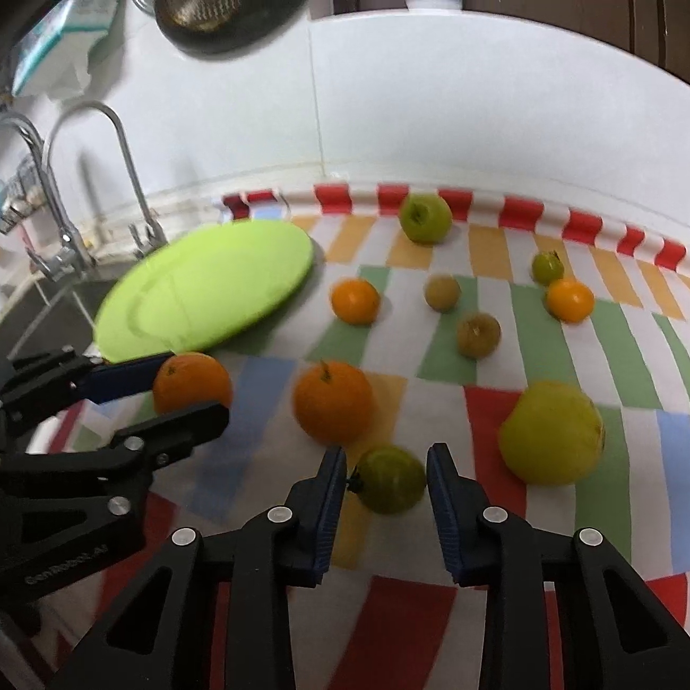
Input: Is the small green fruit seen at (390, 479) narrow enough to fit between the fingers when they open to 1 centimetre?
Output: No
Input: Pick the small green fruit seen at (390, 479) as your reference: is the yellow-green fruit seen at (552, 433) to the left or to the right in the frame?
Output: Right
